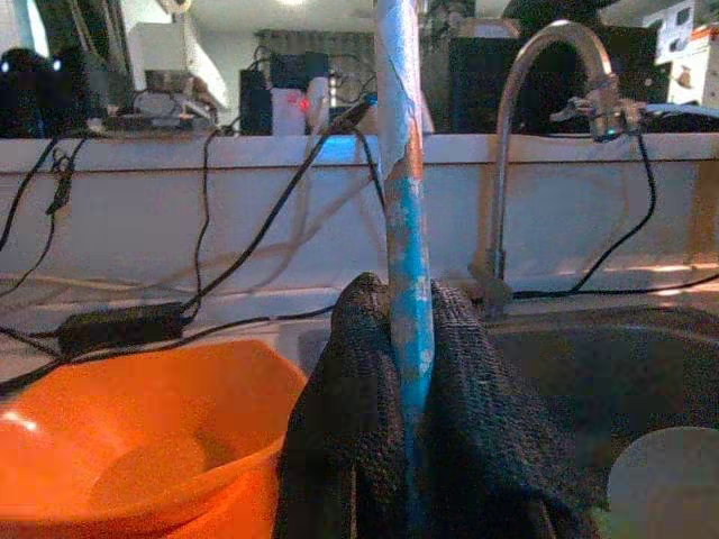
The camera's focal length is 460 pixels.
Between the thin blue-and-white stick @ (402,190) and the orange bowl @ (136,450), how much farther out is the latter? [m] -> 0.244 metres.
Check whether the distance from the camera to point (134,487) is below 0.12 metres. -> Nope.
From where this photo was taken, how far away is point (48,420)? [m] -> 0.296 metres.
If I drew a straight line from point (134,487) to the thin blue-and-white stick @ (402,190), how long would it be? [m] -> 0.306 metres.
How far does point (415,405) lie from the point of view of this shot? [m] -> 0.070 metres.
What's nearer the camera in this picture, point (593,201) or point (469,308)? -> Point (469,308).
